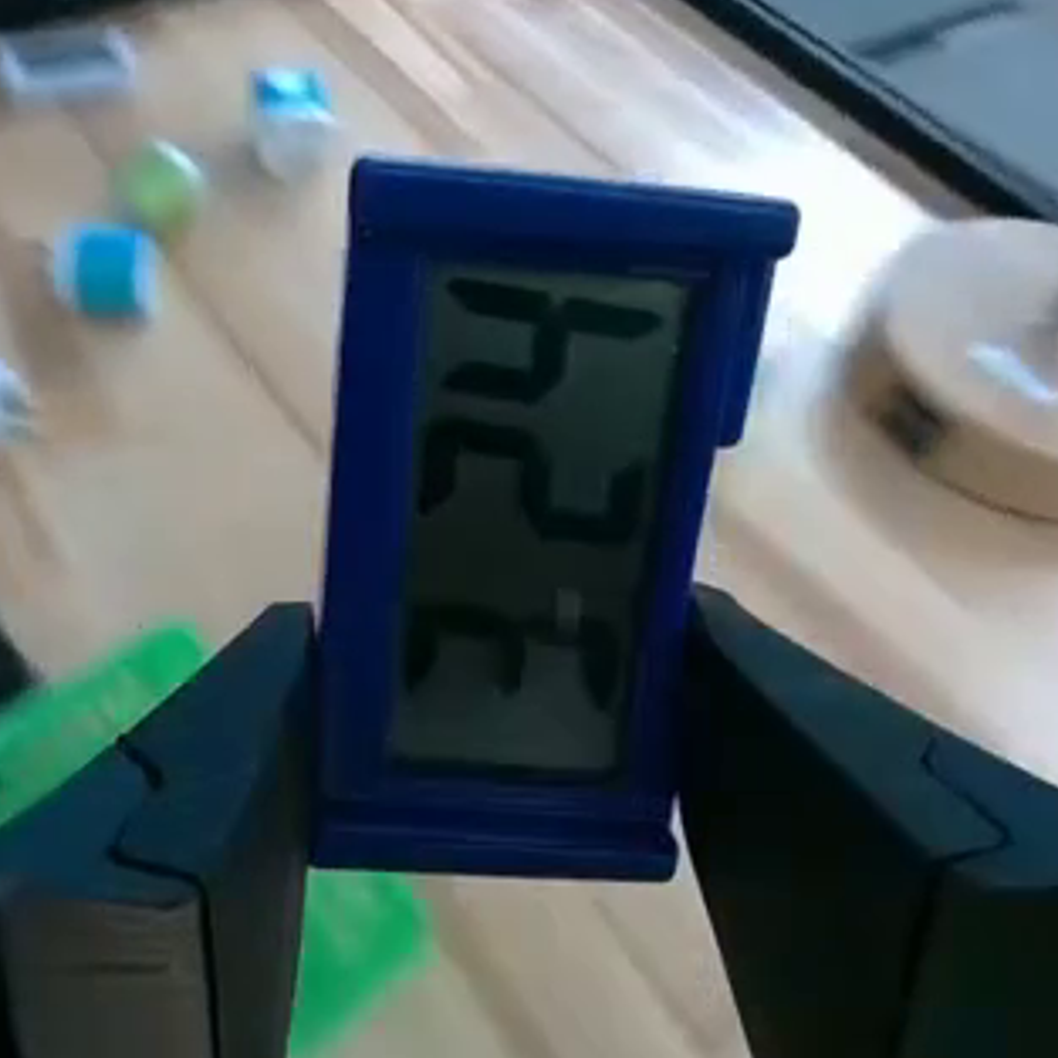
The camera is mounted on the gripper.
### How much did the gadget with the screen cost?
Can't tell from the photo.

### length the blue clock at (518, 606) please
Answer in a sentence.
I'd guess 6.0 centimeters.

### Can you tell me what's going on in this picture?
Dark gripper jaws hold up a small blue device with a digital display, above a wooden surface with blurry odds and ends scattered on it.

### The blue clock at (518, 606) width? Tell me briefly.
3.1 centimeters or so.

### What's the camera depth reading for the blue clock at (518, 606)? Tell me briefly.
Approximately 9.7 centimeters.

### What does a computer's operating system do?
It manages the computer's hardware and lets programs run and share its resources.

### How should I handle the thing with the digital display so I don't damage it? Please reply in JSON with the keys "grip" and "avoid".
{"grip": "hold it gently by the sides of its case", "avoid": "pressing on the screen or dropping it"}

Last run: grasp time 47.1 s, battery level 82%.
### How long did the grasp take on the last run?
The grasp took 47.1 s.

